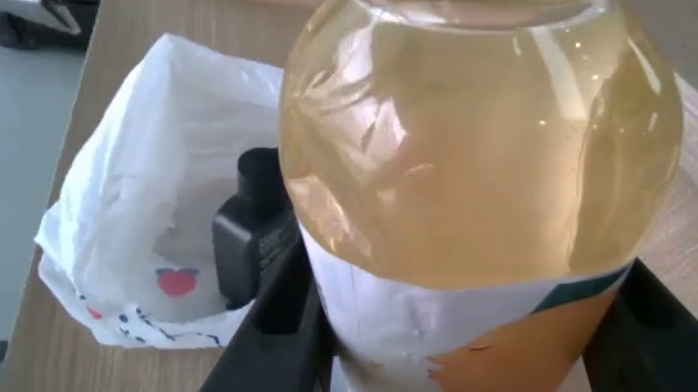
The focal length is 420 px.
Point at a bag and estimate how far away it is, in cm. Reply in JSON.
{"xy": [124, 234], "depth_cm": 28.8}
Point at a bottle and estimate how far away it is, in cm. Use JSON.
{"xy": [255, 231], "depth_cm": 25.8}
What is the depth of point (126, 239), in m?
0.29
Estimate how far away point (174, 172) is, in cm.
33.4
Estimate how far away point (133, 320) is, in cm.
24.0
